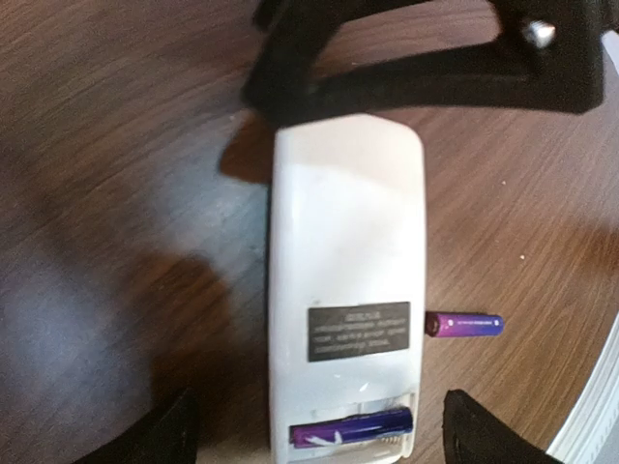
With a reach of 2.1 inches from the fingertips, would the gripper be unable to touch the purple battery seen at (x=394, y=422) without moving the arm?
No.
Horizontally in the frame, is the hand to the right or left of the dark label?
left
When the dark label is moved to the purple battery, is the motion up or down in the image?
down
